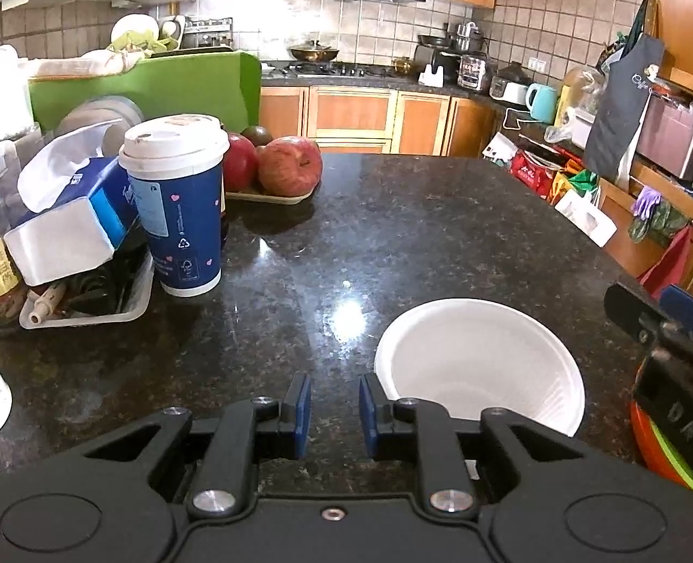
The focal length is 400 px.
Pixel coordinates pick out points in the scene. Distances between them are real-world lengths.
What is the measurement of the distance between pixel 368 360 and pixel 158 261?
202 millimetres

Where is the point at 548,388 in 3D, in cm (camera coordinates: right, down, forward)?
(13.7, 7.2, 24.1)

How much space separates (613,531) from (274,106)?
2.706 metres

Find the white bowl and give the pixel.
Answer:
[480, 363]

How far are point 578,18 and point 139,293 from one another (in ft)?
8.931

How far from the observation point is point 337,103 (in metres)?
2.516

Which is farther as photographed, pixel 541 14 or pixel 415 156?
pixel 541 14

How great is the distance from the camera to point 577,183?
1732mm

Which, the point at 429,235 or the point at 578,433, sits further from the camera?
the point at 429,235

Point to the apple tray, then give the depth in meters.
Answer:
(272, 196), 0.509 meters

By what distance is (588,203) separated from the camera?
1562 mm

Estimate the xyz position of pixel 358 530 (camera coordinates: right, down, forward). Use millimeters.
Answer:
(2, 38, 53)

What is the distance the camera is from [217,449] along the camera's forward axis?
0.248 feet

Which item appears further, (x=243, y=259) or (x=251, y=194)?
(x=251, y=194)

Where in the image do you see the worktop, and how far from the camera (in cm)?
[385, 218], 51.4 cm

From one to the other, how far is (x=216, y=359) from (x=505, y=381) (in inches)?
8.66

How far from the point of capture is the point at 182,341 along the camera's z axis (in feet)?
1.015

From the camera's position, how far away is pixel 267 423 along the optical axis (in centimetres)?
10.5

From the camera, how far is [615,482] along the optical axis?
0.055m

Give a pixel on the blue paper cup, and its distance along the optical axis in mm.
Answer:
(180,206), 293 mm

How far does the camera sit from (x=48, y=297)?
28.1cm
